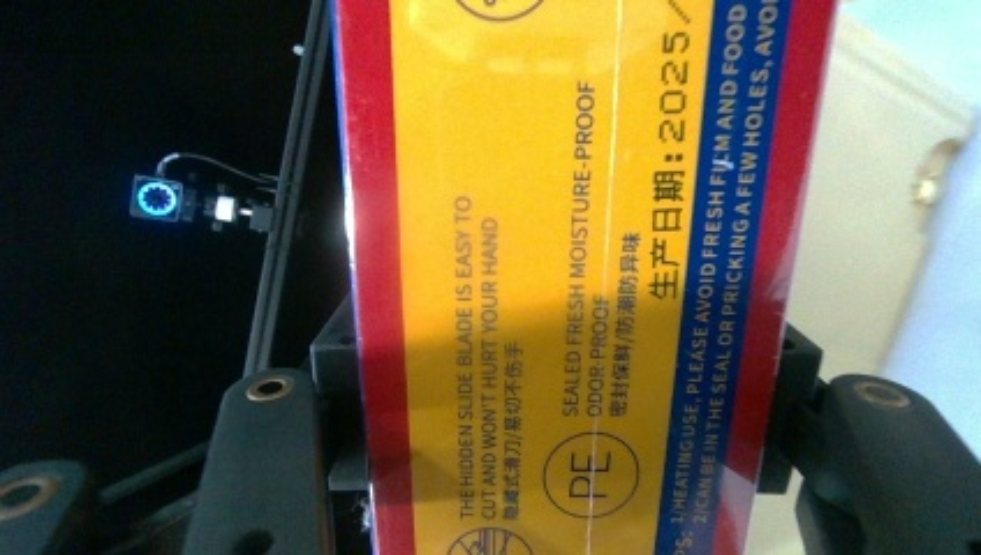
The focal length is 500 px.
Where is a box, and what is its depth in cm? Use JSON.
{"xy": [579, 278], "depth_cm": 6.5}
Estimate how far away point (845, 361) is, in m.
0.26
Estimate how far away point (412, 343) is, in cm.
6.9
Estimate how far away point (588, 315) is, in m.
0.07
